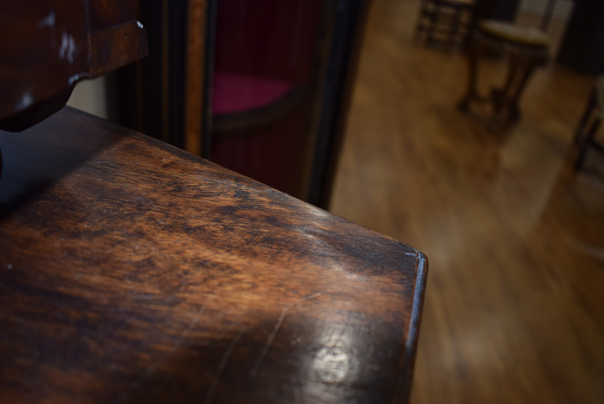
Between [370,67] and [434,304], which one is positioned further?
[370,67]

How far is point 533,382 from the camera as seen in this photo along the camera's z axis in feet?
4.93

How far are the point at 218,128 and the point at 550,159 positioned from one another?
2.59 metres

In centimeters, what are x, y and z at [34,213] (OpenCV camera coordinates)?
(-20, 1, 35)

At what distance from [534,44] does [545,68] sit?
2.34 m

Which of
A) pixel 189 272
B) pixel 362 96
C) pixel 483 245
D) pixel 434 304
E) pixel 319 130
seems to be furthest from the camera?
pixel 362 96

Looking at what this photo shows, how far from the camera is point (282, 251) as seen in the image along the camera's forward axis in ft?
1.14

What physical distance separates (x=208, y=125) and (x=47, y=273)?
808 millimetres

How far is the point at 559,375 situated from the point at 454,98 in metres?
2.92

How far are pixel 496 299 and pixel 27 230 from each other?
5.91 ft

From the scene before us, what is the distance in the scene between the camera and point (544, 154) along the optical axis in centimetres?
319

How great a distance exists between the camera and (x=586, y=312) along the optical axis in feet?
5.99

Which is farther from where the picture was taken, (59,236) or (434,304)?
(434,304)

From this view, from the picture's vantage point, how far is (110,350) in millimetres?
267

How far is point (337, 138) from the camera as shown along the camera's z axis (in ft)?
4.83

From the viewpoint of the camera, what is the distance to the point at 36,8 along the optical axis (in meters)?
0.29

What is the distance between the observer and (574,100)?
4284 millimetres

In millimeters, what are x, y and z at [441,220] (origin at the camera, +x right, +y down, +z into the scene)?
(675, 88, 2275)

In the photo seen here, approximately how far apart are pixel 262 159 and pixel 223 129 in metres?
0.21

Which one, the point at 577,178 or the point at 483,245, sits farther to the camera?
the point at 577,178

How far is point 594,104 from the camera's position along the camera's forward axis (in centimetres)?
318

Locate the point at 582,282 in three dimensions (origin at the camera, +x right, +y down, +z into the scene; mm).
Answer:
(1197, 343, 1992)

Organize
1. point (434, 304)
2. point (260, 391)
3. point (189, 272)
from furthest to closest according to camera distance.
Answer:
point (434, 304)
point (189, 272)
point (260, 391)
